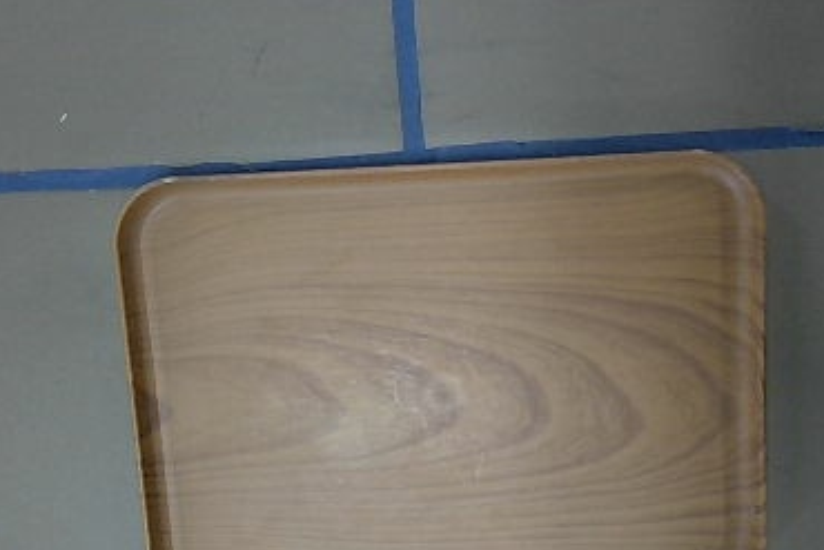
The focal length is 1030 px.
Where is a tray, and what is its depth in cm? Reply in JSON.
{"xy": [435, 381], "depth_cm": 51.4}
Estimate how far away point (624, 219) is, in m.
0.495
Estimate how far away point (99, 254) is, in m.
0.510
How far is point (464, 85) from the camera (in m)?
0.489
